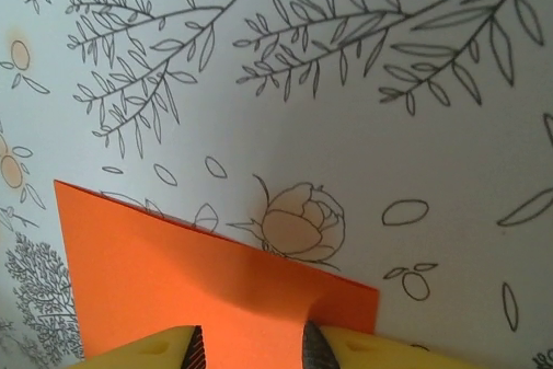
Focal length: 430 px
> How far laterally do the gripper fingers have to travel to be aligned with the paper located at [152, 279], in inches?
1.1 inches to the left
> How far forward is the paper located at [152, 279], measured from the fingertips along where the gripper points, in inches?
approximately 1.0 inches
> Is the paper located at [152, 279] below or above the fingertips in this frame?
above
